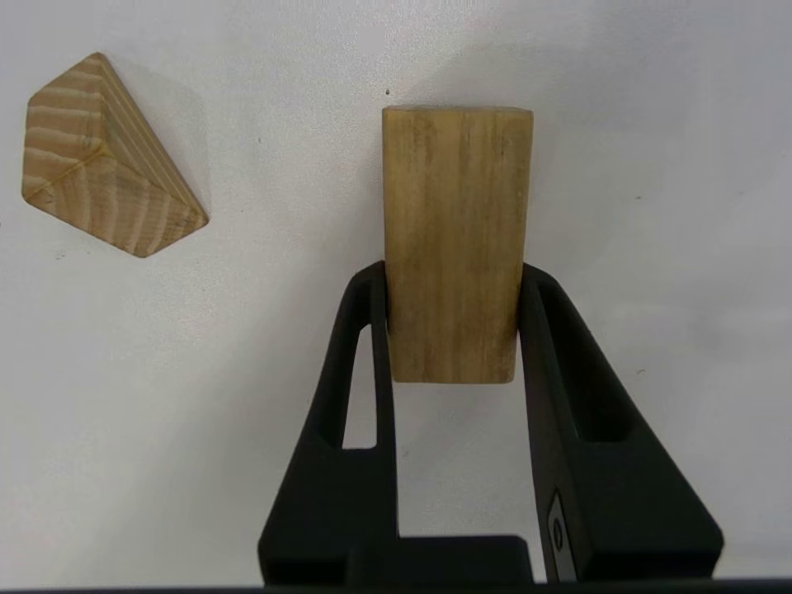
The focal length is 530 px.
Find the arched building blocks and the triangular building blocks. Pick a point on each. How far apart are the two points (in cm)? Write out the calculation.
Arched building blocks: pixel (454, 244), depth ~ 11.2 cm
Triangular building blocks: pixel (106, 157), depth ~ 11.6 cm
Gap across the image ~ 7.9 cm
Depth gap = 11.6 - 11.2 = 0.4 cm
Distance = sqrt(gap across the image**2 + depth gap**2) = sqrt(7.9**2 + 0.4**2) = 7.9 cm
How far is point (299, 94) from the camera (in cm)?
13.0
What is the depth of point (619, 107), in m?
0.126
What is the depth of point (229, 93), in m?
0.131
